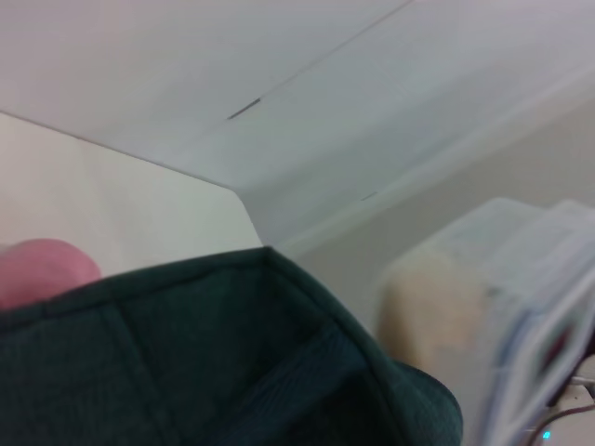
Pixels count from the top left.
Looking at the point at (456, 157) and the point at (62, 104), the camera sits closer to the point at (62, 104).
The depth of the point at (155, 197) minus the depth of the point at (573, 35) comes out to -9 inches.
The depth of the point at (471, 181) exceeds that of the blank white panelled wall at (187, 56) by 36 inches.
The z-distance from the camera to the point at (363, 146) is 35 inches.
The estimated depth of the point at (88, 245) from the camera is 18 inches.
